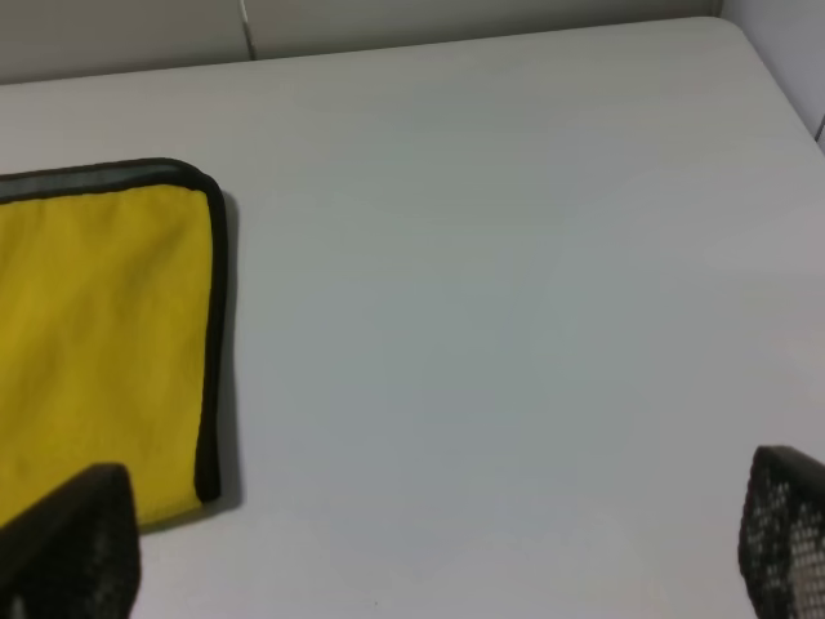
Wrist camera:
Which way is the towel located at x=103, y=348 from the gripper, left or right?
left
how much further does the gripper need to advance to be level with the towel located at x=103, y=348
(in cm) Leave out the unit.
29.5
